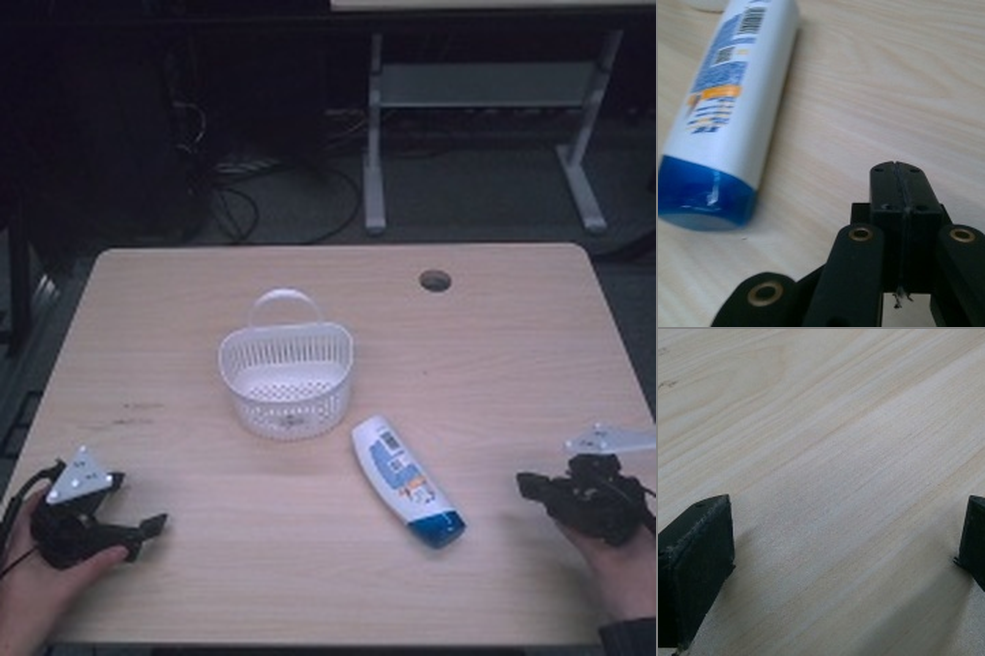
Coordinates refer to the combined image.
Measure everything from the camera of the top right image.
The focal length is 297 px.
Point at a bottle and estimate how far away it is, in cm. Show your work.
Location: (729, 108)
Endpoints: (686, 101), (774, 123)
Apparent size = sqrt((774 - 686)^2 + (123 - 101)^2) = 91 px
Actual size ≈ 4.9 cm
Depth = focal length * actual size / apparent size = 297 * 4.9 / 91 = 16.0 cm
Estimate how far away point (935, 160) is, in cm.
15.8
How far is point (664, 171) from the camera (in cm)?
14.3
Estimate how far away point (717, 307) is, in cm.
14.0
